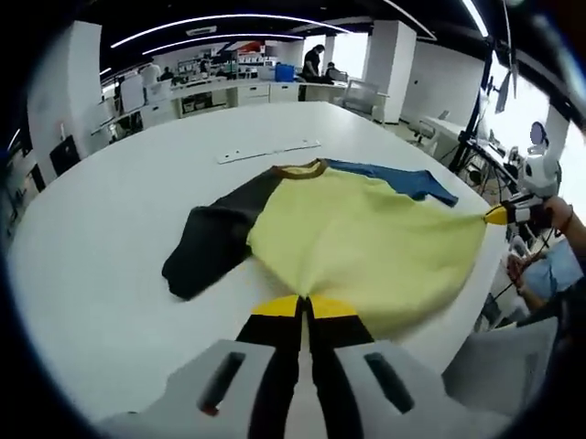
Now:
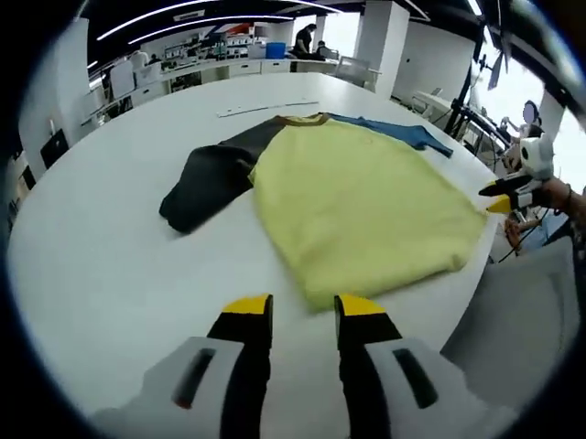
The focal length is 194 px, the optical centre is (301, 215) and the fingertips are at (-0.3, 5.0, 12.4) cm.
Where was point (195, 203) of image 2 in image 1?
[195, 268]
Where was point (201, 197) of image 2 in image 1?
[201, 262]
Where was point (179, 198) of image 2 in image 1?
[180, 263]
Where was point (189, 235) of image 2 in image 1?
[190, 301]
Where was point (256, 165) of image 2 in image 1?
[254, 228]
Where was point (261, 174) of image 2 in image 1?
[258, 236]
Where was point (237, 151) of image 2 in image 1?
[233, 214]
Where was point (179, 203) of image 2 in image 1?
[180, 267]
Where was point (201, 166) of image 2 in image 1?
[200, 229]
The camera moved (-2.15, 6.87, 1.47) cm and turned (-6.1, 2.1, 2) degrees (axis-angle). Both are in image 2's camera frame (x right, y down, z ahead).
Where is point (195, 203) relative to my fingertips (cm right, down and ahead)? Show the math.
In image 1: (195, 268)
Lens distortion: too large to triangulate
Depth: about 19.8 cm
Right of the camera: about -12.2 cm
Down from the camera: about -1.3 cm
From the fingertips = (right, down, depth) - fingertips = (-12.2, -1.3, 19.8) - (-0.3, 5.0, 12.4) = (-11.9, -6.3, 7.4) cm
Between the fingers? no
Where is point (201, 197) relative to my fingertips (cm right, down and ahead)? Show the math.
In image 1: (201, 262)
Lens distortion: too large to triangulate
Depth: about 20.5 cm
Right of the camera: about -11.7 cm
Down from the camera: about -2.1 cm
From the fingertips = (right, down, depth) - fingertips = (-11.7, -2.1, 20.5) - (-0.3, 5.0, 12.4) = (-11.4, -7.1, 8.1) cm
Between the fingers? no
